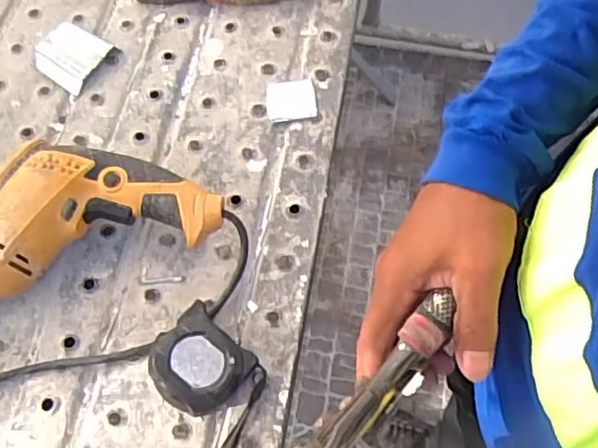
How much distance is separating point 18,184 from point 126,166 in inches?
3.31

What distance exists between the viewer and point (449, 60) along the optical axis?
1784 mm

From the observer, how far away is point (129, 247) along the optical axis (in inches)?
20.08

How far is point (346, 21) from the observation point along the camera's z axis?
2.042 feet

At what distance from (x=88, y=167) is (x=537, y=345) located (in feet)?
1.15

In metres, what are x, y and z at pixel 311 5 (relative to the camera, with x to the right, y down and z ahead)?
(0.013, -0.231, 0.638)

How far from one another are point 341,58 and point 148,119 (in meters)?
0.20

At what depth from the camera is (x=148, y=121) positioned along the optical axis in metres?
0.56

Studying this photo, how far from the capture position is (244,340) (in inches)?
18.94

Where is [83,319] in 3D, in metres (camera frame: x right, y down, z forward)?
(-0.177, 0.079, 0.486)

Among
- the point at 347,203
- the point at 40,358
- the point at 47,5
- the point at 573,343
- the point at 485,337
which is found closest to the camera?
the point at 573,343

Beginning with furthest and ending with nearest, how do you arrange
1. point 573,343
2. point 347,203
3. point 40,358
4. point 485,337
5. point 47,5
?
point 347,203, point 47,5, point 40,358, point 485,337, point 573,343

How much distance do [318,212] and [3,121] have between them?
12.44 inches

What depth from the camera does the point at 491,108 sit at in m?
0.34

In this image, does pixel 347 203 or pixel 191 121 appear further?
pixel 347 203

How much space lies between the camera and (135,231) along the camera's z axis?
0.52 m

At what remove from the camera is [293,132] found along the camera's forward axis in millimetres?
565

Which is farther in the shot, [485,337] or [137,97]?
[137,97]

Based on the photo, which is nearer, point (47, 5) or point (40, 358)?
point (40, 358)

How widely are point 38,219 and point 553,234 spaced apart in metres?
0.36

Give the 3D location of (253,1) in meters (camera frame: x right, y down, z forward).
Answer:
(-0.048, -0.233, 0.629)

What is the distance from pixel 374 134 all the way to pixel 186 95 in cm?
112.5

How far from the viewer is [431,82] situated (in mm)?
1748
